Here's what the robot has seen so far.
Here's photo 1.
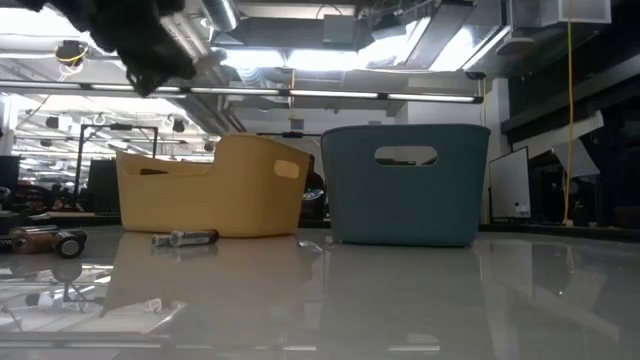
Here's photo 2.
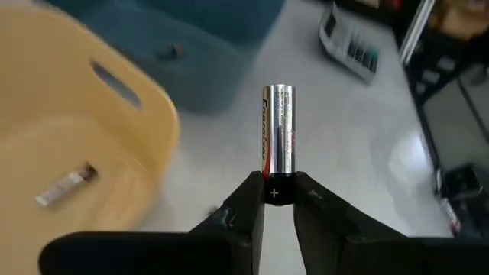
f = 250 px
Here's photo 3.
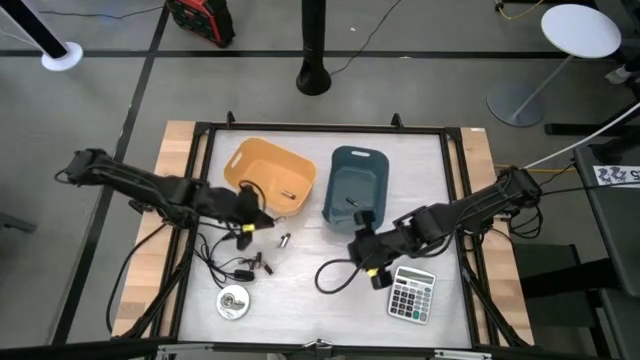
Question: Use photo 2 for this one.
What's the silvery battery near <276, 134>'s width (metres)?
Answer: 0.014 metres

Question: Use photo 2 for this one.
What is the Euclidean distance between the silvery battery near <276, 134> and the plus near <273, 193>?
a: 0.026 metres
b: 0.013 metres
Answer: a

